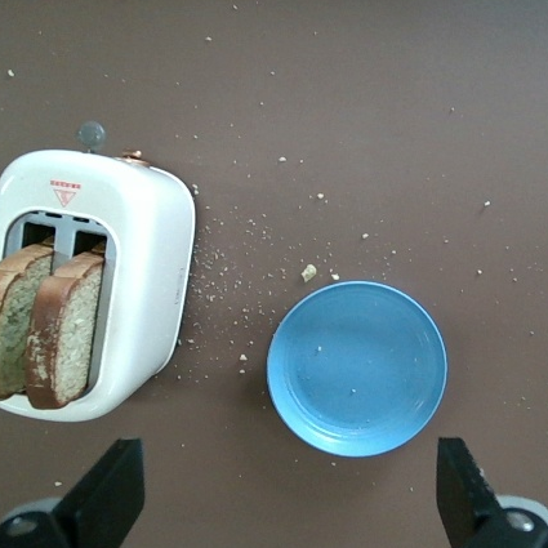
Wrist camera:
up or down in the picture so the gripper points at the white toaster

Up.

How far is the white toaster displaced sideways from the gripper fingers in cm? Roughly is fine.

Left by 18 cm.

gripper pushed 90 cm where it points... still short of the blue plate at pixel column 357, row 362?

No.

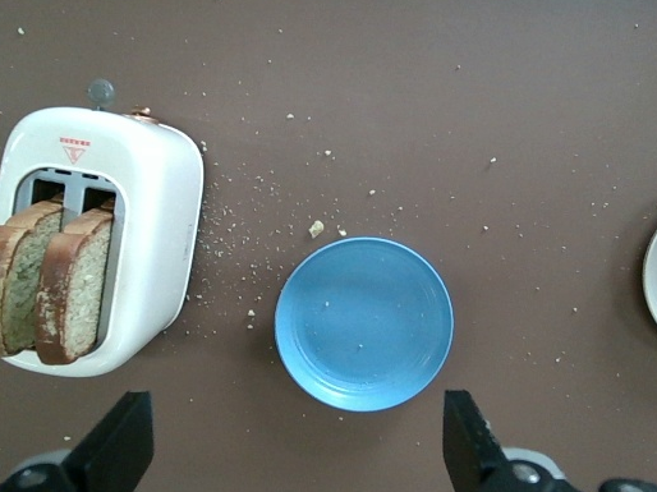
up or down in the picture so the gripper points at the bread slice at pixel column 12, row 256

Up.

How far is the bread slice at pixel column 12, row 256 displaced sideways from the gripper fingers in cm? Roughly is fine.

Left by 21 cm.

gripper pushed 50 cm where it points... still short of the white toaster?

No.

